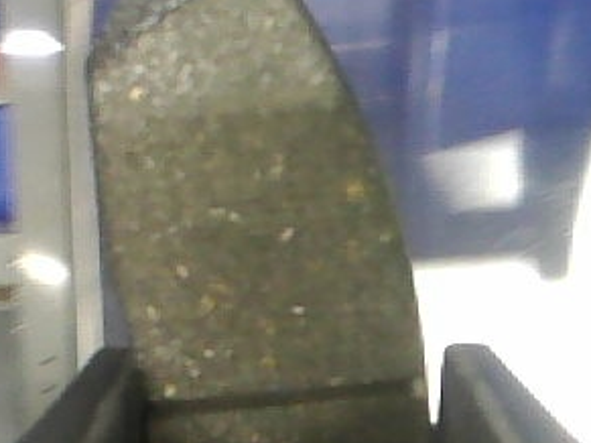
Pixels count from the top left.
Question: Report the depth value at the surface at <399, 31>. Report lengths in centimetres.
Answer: Depth: 57 centimetres.

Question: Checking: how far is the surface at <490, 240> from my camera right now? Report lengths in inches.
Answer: 18 inches from the camera.

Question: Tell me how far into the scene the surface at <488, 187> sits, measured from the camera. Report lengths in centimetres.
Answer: I'd estimate 48 centimetres.

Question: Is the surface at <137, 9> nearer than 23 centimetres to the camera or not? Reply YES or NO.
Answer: YES

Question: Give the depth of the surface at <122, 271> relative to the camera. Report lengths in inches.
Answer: Maybe 4 inches.

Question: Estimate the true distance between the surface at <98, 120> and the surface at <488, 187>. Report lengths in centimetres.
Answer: ~39 centimetres

